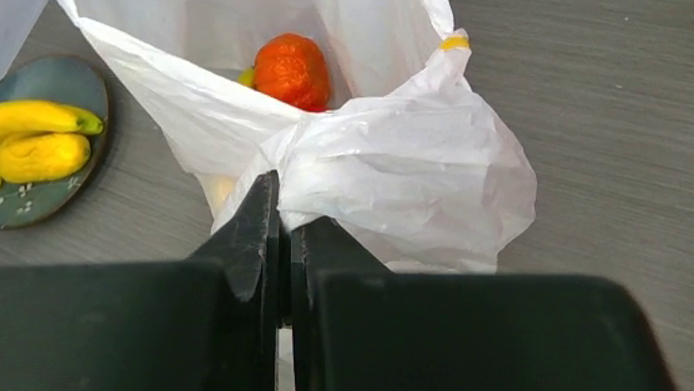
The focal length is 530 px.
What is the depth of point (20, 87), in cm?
63.6
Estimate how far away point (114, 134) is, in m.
0.58
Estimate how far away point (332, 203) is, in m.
0.11
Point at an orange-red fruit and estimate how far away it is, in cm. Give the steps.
Pixel: (294, 71)
Endpoints: (257, 55), (330, 84)
Size in pixels = sqrt((330 - 257)^2 + (84 - 55)^2) = 79 px
Physical size ≈ 6.9 cm
Depth = focal length * physical size / size in pixels = 530 * 6.9 / 79 = 46.3 cm
